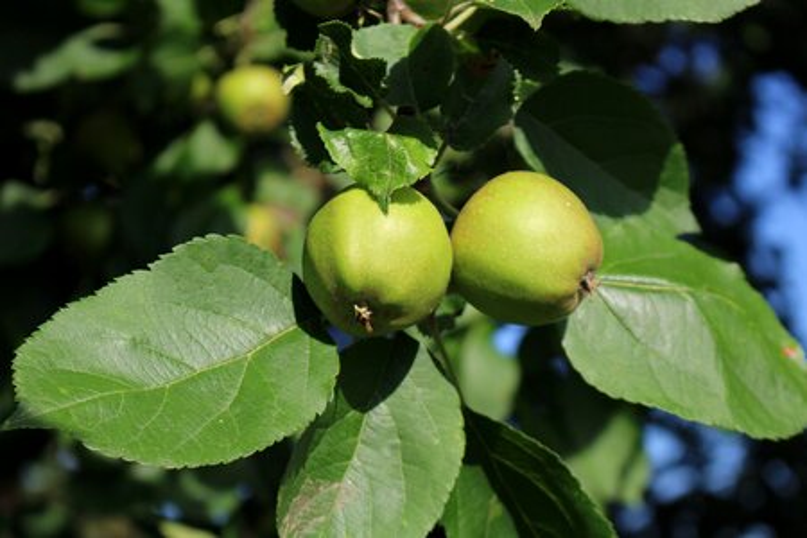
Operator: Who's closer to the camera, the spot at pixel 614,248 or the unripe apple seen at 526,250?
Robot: unripe apple seen at 526,250
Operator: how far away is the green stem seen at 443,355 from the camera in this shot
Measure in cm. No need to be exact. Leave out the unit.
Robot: 50
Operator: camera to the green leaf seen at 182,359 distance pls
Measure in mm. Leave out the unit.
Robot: 454
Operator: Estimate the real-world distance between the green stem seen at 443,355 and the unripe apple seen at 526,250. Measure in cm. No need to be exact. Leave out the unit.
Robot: 6
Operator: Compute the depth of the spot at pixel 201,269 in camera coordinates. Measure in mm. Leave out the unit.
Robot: 468
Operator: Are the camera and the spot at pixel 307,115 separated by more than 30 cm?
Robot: Yep
